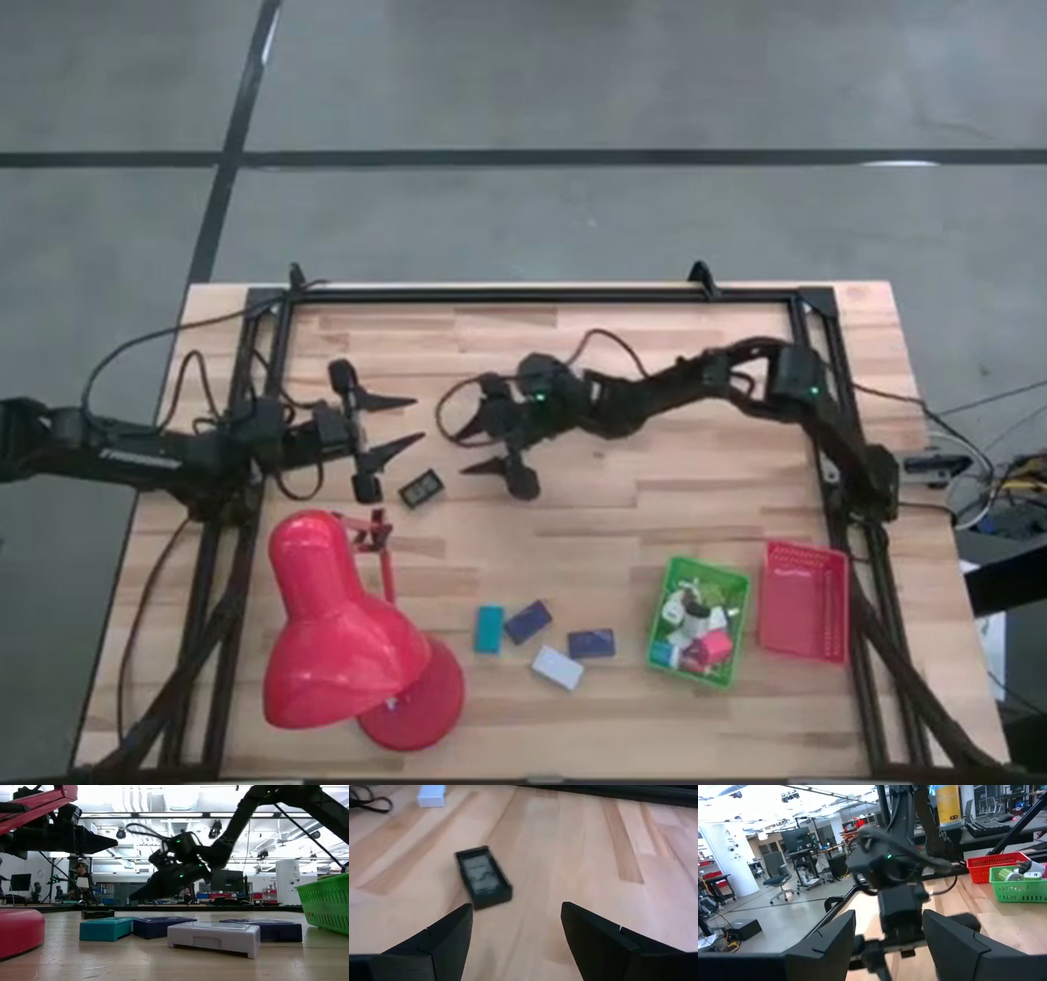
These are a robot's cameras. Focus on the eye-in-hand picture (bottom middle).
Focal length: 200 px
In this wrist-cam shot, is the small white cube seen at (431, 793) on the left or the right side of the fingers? left
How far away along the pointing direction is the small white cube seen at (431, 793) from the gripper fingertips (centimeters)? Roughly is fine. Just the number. 21
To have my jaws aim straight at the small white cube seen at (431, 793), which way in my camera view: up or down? up
